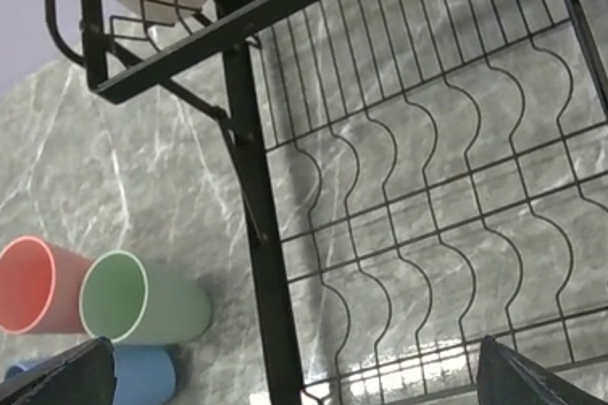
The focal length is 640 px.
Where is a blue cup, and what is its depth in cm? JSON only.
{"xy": [145, 370], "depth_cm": 57.6}
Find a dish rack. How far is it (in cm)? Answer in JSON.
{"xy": [428, 144], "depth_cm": 53.3}
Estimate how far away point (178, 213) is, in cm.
65.2
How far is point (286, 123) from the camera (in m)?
0.61
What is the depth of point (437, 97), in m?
0.54
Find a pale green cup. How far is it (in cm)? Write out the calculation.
Location: (116, 288)
Opposite edges: (83, 285), (208, 324)
Size in the image = √((208 - 83)² + (324 - 285)²) = 131 px
True size ≈ 11.7 cm
Depth = focal length × true size / size in the image = 640 × 11.7 / 131 = 57.2 cm
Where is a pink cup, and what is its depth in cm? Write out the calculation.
Location: (34, 276)
Opposite edges: (33, 333), (44, 241)
Size in the image = √((44 - 33)² + (333 - 241)²) = 93 px
True size ≈ 8.5 cm
Depth = focal length × true size / size in the image = 640 × 8.5 / 93 = 58.5 cm
